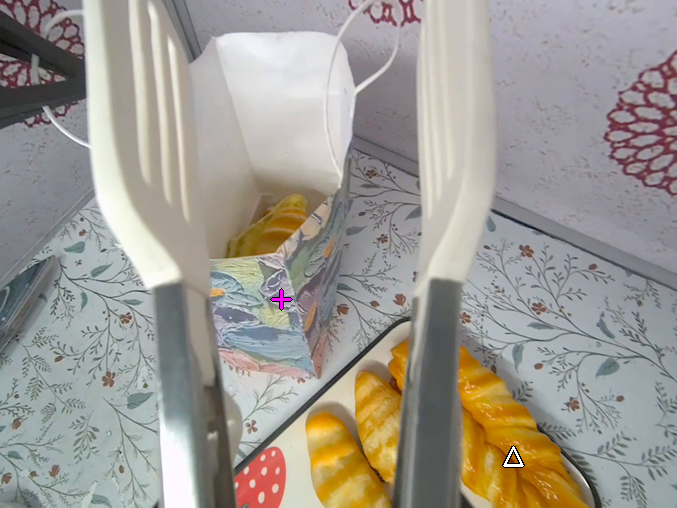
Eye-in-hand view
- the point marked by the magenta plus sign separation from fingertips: 0.200 metres
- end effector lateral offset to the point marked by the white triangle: 0.195 metres to the right
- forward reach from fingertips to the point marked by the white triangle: 0.204 metres
